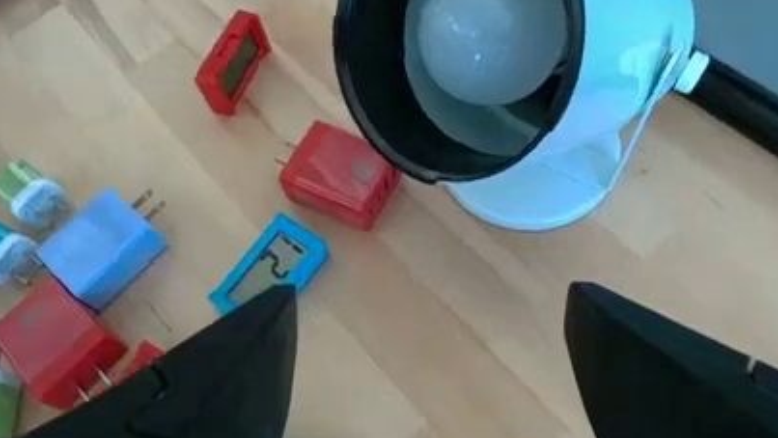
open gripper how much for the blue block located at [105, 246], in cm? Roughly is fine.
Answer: I'd put it at 5 centimetres.
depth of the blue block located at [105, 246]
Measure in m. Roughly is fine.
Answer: 0.35 metres or so.
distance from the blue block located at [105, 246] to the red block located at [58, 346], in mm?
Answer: Roughly 59 millimetres in a straight line.
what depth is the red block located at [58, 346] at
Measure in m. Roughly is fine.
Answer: I'd say 0.33 metres.
